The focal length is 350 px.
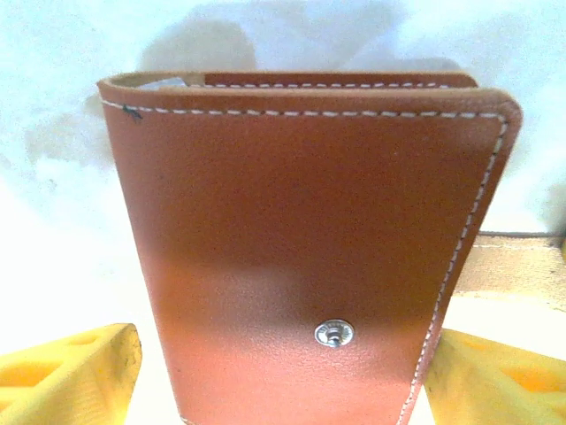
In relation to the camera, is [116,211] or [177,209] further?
[116,211]

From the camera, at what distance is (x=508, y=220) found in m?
0.092

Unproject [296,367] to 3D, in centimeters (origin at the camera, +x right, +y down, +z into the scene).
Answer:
(0.5, 3.8, 8.6)

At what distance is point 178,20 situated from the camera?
0.228 ft

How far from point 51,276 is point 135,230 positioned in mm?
52

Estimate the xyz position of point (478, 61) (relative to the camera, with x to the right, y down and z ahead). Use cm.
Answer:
(4.2, -3.2, 7.3)

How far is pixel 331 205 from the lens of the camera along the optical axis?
0.062 metres

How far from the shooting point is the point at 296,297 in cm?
7.4

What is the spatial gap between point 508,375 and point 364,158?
0.176ft

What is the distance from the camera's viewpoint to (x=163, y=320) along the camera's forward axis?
0.275 ft

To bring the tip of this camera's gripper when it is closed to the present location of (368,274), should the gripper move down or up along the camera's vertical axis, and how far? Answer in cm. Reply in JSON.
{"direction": "up", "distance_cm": 2.3}

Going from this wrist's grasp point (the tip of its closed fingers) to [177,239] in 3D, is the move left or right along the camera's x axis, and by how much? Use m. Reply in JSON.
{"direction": "left", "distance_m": 0.021}

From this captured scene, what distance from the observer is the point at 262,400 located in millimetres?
96

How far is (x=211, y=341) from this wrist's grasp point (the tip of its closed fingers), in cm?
2.0

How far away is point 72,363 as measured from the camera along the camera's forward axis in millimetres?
69

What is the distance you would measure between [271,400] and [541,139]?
0.311 ft

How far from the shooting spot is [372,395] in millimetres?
91

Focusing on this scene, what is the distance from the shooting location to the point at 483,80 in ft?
0.244

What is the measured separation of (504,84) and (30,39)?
10.1 centimetres

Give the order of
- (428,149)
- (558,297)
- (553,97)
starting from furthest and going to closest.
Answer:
(558,297)
(553,97)
(428,149)

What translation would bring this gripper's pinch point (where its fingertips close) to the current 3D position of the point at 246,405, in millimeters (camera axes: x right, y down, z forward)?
(-10, 19, 4)

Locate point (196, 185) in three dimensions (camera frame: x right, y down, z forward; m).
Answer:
(-0.014, -0.005, 0.062)

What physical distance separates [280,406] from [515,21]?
10.7cm

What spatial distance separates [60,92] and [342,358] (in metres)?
0.089

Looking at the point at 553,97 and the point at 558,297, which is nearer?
the point at 553,97

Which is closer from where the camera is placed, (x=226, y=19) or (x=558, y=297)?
(x=226, y=19)

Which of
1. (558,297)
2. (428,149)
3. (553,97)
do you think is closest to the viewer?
(428,149)
